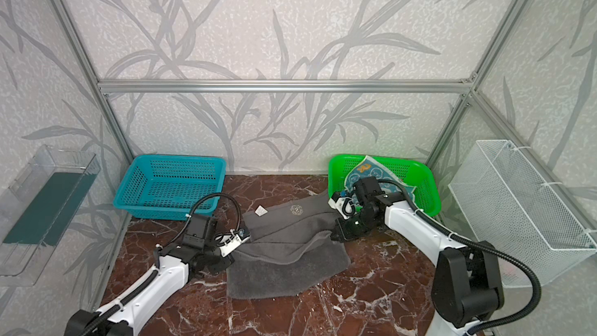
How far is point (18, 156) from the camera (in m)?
0.69
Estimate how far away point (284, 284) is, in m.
0.91
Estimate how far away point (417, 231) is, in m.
0.59
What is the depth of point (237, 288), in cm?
89.5
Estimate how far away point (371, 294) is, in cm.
92.1
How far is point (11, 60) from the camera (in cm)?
66.9
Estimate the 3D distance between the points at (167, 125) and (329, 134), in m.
0.60
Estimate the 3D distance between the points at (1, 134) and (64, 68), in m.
0.30
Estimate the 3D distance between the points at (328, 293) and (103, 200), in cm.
81.2
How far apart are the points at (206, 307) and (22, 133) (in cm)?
64.0
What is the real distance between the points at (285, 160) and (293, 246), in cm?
40.9
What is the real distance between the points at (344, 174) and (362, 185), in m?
0.43
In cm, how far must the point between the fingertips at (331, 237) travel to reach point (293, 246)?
12.6
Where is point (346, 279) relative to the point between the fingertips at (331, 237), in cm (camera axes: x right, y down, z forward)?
5.3, 13.3, 2.5
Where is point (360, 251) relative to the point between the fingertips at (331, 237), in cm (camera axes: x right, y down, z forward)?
11.6, 5.8, 8.8
